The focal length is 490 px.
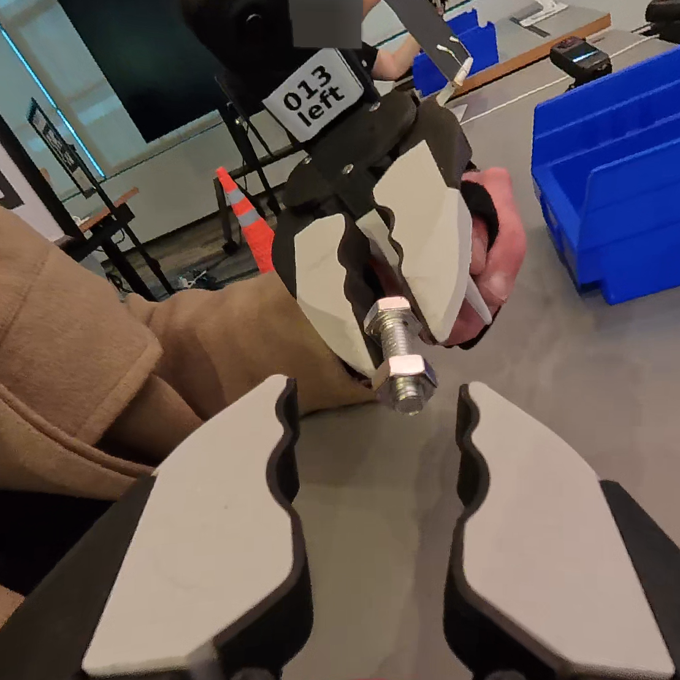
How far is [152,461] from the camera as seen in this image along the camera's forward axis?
1.165 feet

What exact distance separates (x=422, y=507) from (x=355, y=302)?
14.8cm

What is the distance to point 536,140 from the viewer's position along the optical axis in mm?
481

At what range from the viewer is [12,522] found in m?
0.253

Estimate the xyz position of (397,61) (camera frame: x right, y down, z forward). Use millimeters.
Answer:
(283, -1251, 2489)

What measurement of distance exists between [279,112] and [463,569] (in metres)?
0.228

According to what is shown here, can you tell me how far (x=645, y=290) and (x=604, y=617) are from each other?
13.24 inches

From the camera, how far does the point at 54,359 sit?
0.901 ft

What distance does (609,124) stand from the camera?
462mm

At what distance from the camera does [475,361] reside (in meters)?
0.363

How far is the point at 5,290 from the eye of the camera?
0.911 feet

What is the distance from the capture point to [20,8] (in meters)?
4.957

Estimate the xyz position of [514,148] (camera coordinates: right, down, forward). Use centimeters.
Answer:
(36.3, -38.1, 105.7)

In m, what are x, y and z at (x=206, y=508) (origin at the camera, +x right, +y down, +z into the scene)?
(-0.023, 0.030, 0.084)

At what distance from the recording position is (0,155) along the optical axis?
2.725 feet

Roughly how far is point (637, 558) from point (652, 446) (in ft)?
0.673
